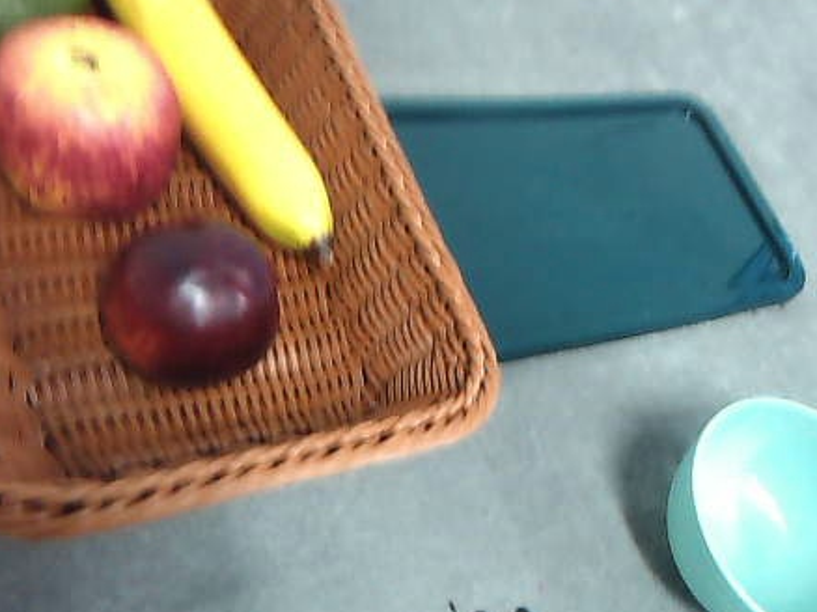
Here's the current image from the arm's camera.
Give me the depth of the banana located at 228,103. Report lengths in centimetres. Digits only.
35.7

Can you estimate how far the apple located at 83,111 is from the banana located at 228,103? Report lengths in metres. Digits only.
0.069

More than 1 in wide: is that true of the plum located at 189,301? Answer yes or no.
yes

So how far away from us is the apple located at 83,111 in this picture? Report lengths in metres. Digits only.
0.302

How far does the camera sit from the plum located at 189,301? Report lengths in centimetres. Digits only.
29.3

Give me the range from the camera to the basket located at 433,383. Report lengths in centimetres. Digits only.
34.4

